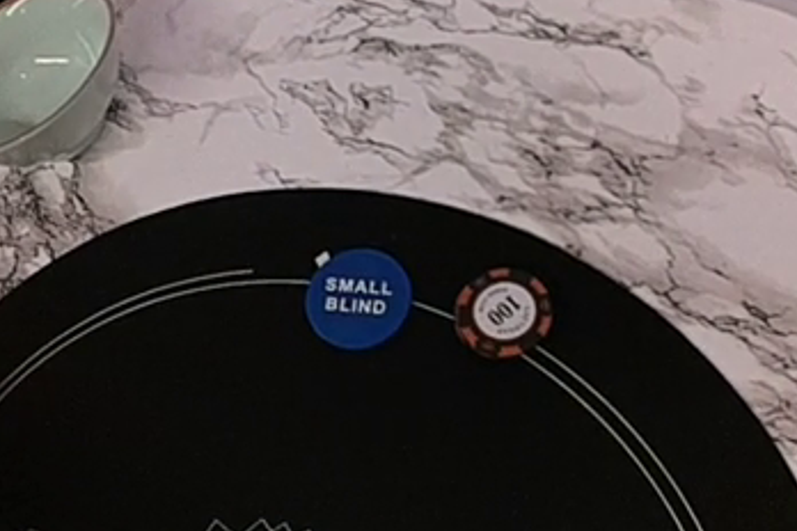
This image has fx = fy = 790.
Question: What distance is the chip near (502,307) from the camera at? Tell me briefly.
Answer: 332 millimeters from the camera.

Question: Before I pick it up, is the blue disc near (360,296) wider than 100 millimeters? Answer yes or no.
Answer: no

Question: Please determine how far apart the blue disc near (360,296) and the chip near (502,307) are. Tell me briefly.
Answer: Close to 66 millimeters.

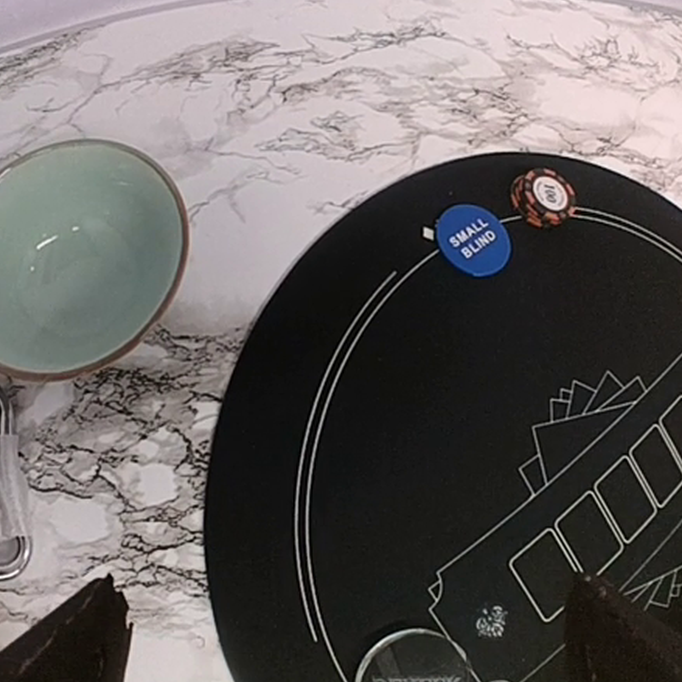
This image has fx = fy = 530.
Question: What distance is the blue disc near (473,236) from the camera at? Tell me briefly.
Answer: 310 millimeters from the camera.

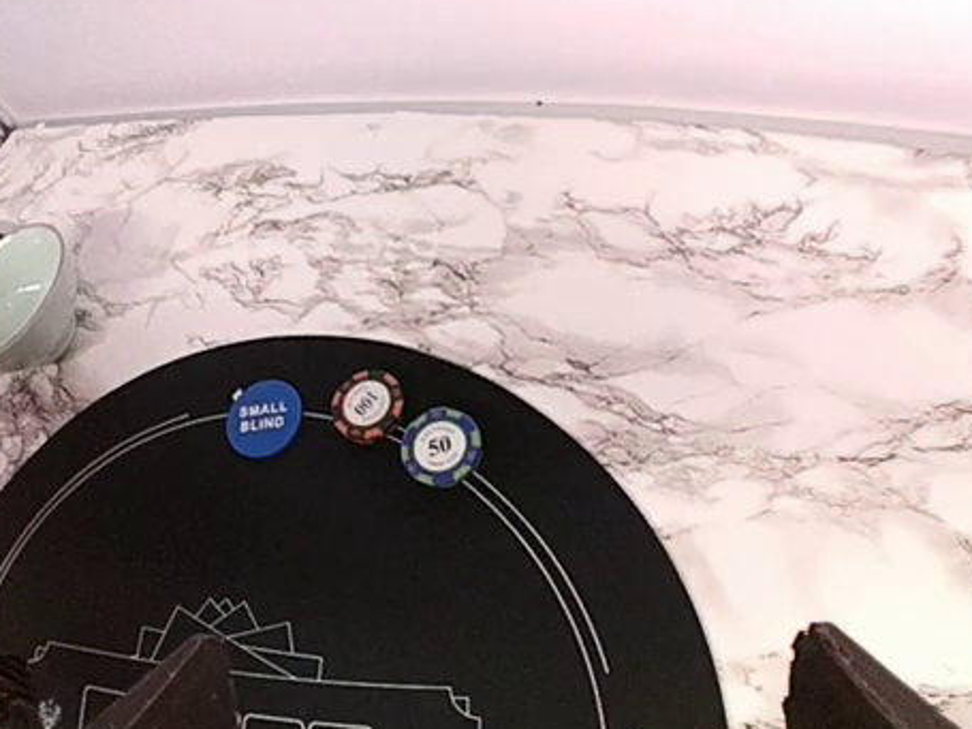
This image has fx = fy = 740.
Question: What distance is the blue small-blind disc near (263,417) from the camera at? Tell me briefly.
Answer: 402 millimeters from the camera.

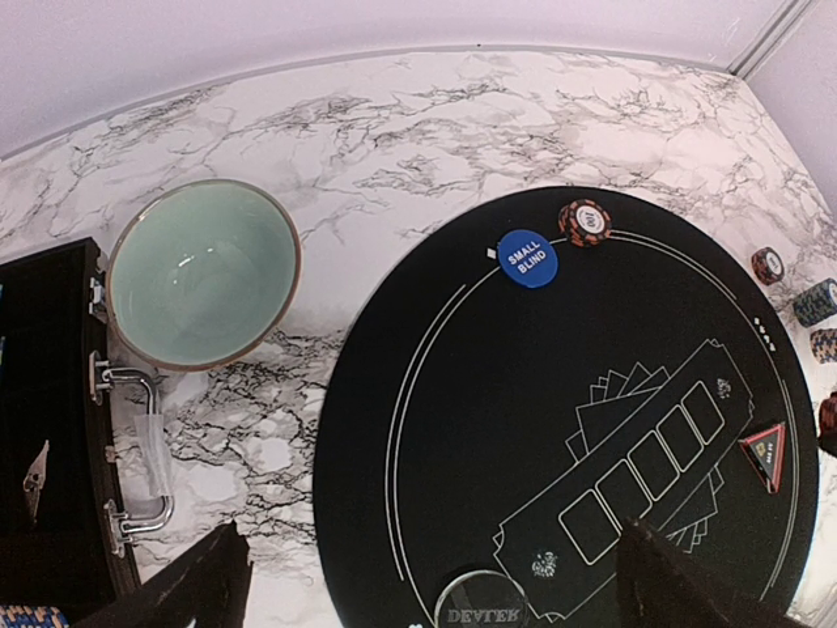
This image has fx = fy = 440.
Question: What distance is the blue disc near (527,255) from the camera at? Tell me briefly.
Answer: 328 millimeters from the camera.

